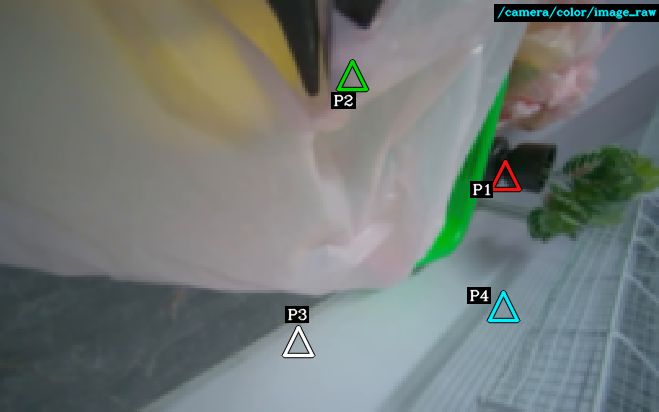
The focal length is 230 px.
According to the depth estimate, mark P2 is 3.3in from the camera.
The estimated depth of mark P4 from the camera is 17.2in.
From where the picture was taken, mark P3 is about 14.5in away.
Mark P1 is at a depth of 18.7in.
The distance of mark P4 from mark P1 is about 9.5in.
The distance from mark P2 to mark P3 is 14.8in.
